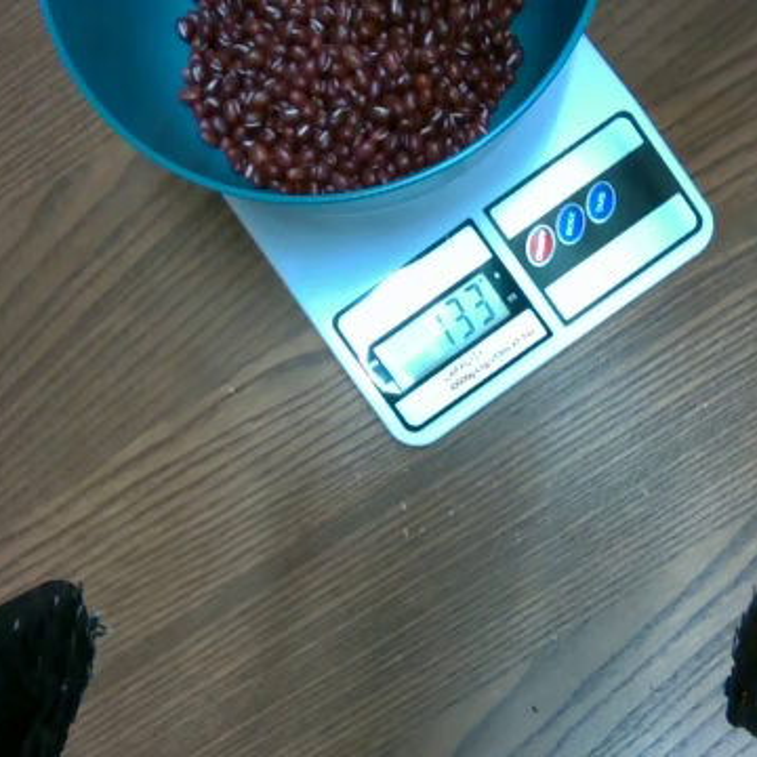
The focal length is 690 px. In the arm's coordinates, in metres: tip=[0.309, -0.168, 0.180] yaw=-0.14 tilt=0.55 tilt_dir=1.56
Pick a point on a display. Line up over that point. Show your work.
Display: pixel (448, 326)
Where the gripper would land: (455, 502)
Gap right in the picture ≈ -0.003 m
Gap up in the picture ≈ 0.069 m
Picture right, in the arm's axes = (cos(yaw), sin(yaw)) = (cos(-0.14), sin(-0.14)) = (0.990, -0.140)
Picture up, in the arm's axes = (-sin(yaw), cos(yaw)) = (0.140, 0.990)
Move = gap right × picture right + gap up × picture up = -0.003 × (0.990, -0.140) + 0.069 × (0.140, 0.990) = (0.007, 0.069) m
New position = tip + move = (0.309, -0.168) + (0.007, 0.069) = (0.316, -0.099) m
Distance to move = √(0.007² + 0.069²) = 0.069 m
Already lined up (within 0.02 m)? 0.069 ≥ 0.02, so no
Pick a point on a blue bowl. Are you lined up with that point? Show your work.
Blue bowl: pixel (120, 49)
Where the gripper would land: (455, 502)
Gap right in the picture ≈ -0.109 m
Gap up in the picture ≈ 0.152 m
Picture right, in the arm's axes = (cos(yaw), sin(yaw)) = (cos(-0.14), sin(-0.14)) = (0.990, -0.140)
Picture up, in the arm's axes = (-sin(yaw), cos(yaw)) = (0.140, 0.990)
Move = gap right × picture right + gap up × picture up = -0.109 × (0.990, -0.140) + 0.152 × (0.140, 0.990) = (-0.087, 0.166) m
New position = tip + move = (0.309, -0.168) + (-0.087, 0.166) = (0.222, -0.002) m
Distance to move = √((-0.087)² + 0.166²) = 0.187 m
Lined up (within 0.02 m)? 0.187 ≥ 0.02, so no
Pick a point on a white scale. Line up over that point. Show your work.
White scale: pixel (453, 284)
Where the gripper would land: (455, 502)
Gap right in the picture ≈ -0.001 m
Gap up in the picture ≈ 0.085 m
Picture right, in the arm's axes = (cos(yaw), sin(yaw)) = (cos(-0.14), sin(-0.14)) = (0.990, -0.140)
Picture up, in the arm's axes = (-sin(yaw), cos(yaw)) = (0.140, 0.990)
Move = gap right × picture right + gap up × picture up = -0.001 × (0.990, -0.140) + 0.085 × (0.140, 0.990) = (0.011, 0.084) m
New position = tip + move = (0.309, -0.168) + (0.011, 0.084) = (0.320, -0.084) m
Distance to move = √(0.011² + 0.084²) = 0.085 m
Already lined up (within 0.02 m)? 0.085 ≥ 0.02, so no
